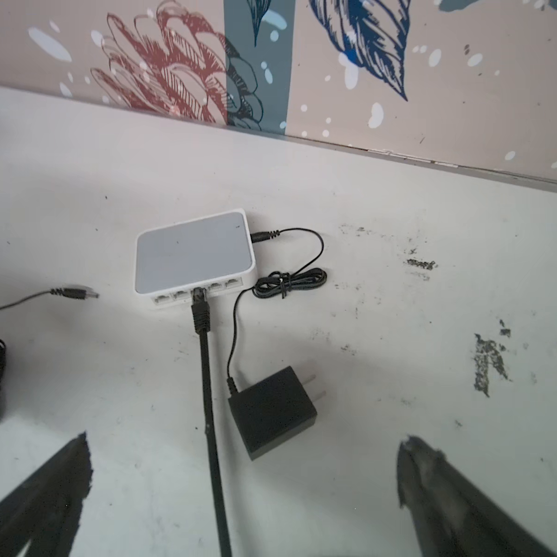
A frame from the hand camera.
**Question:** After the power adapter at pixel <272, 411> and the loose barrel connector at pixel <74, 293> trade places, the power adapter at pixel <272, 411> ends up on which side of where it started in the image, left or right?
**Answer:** Left

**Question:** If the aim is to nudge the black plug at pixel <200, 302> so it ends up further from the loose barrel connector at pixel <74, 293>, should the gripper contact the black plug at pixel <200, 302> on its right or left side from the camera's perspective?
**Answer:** Left

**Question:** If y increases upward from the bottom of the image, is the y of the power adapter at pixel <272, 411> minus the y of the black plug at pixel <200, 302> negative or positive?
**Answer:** Negative

